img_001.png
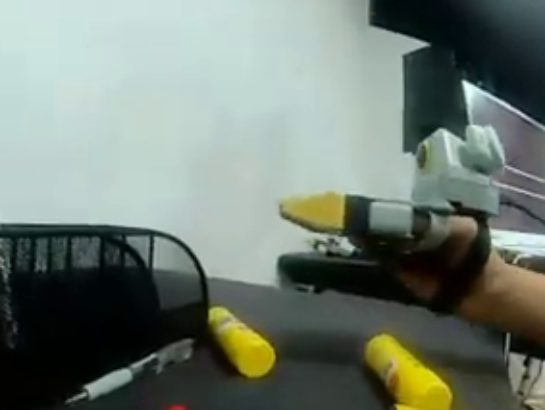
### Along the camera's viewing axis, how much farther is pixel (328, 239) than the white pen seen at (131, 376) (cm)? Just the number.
139.9

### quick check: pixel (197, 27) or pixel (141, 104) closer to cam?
pixel (141, 104)

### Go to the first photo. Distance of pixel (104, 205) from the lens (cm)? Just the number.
74.5

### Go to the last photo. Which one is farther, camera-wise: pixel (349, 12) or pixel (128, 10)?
pixel (349, 12)

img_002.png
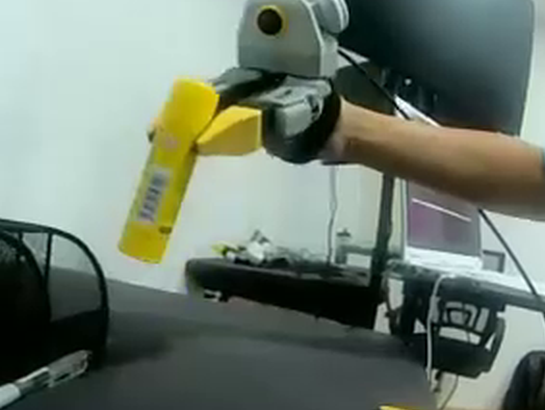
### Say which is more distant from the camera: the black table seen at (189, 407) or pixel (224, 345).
pixel (224, 345)

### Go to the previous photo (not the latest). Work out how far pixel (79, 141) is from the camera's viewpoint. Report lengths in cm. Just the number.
68.8

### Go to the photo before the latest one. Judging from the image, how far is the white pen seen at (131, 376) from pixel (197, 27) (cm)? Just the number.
94.2

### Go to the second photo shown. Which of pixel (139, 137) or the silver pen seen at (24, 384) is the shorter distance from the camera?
silver pen seen at (24, 384)

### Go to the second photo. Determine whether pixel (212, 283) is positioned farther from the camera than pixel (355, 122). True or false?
true

